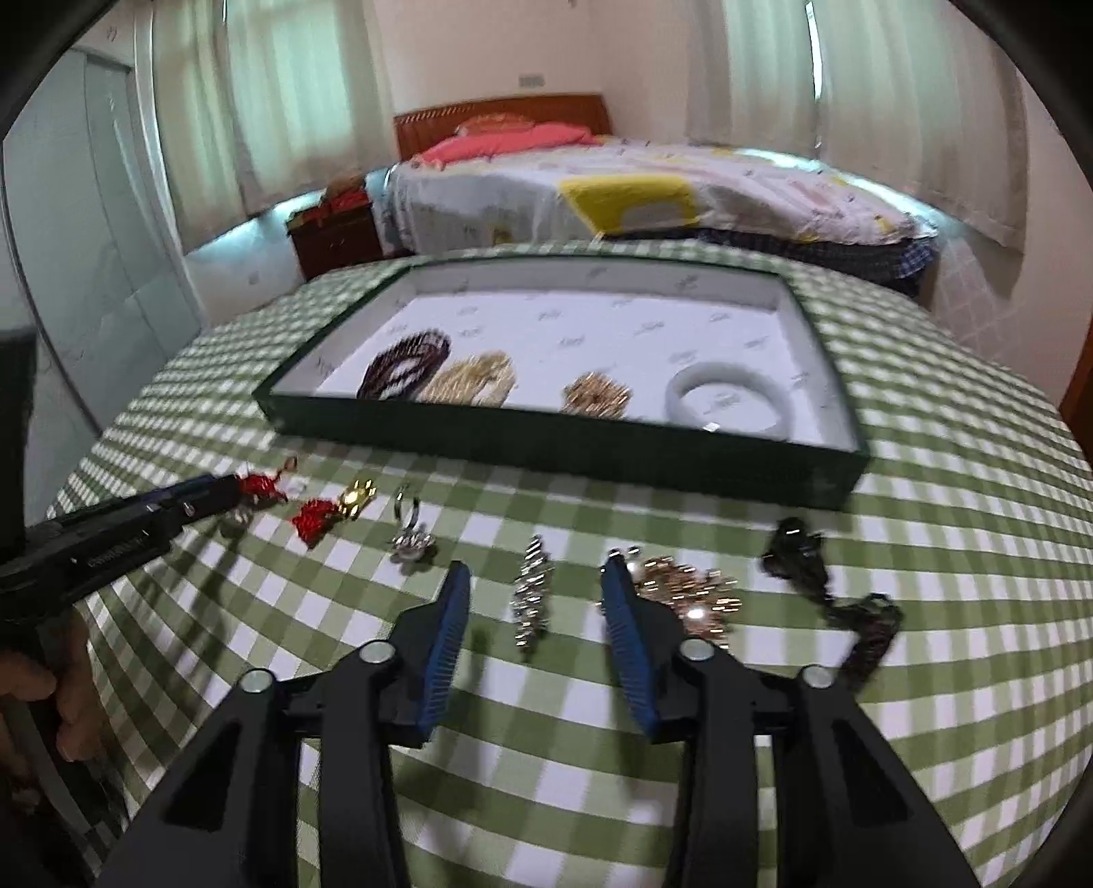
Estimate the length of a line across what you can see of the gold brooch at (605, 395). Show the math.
True span ≈ 3.6 cm
Edge pixels: (563, 390), (630, 399)
Span in pixels = √((630 - 563)² + (399 - 390)²) = 68 px
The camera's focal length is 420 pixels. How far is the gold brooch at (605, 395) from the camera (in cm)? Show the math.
Depth = focal length · true span / span in pixels = 420 · 3.6 / 68 = 22.2 cm
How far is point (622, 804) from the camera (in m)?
0.09
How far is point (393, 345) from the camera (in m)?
0.28
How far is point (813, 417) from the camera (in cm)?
19.2
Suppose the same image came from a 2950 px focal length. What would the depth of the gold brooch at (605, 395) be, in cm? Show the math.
Depth = focal length · true span / span in pixels = 2950 · 3.6 / 68 = 156.2 cm
